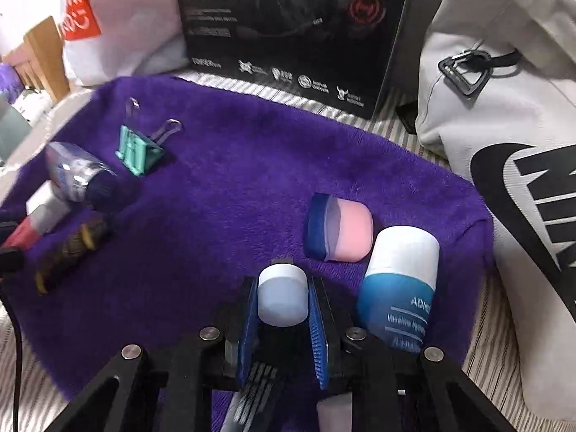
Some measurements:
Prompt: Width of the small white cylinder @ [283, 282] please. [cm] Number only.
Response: 2.2

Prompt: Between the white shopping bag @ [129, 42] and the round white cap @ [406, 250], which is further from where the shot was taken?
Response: white shopping bag

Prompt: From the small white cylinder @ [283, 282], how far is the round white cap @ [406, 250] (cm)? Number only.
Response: 5.7

